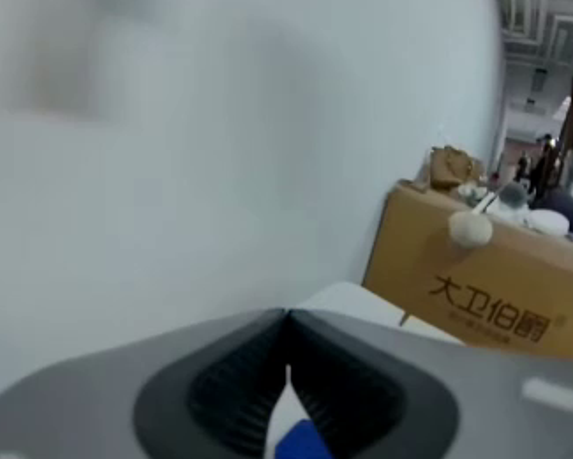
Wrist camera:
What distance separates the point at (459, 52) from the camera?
~100.4 cm
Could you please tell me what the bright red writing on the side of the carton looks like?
The writing on the carton is actually dark, not bright red, and it is in Chinese characters.
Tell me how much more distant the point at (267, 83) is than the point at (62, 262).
~10.4 cm
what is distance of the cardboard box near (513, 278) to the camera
~59.9 cm
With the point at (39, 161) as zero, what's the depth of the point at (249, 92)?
~14.6 cm
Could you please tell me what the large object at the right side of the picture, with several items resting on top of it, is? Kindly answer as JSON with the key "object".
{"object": "cardboard box"}
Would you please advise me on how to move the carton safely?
Please clear the loose items off the top first, then support the carton from underneath and keep it level as you lift.
